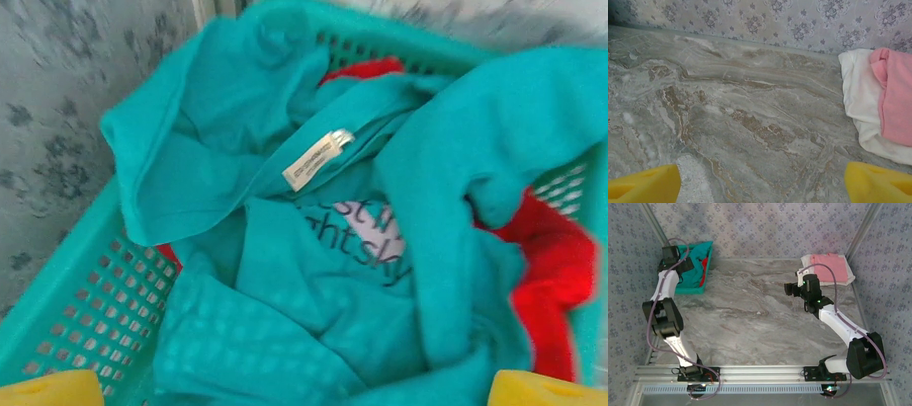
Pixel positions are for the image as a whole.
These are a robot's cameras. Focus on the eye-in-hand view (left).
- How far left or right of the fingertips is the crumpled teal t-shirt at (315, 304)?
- Probably 1.2 cm right.
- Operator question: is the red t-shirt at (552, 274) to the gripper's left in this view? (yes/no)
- no
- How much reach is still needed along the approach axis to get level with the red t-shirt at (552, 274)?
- Roughly 9.9 cm.
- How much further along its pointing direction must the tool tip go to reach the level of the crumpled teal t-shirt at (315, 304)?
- Looks like 12.3 cm.
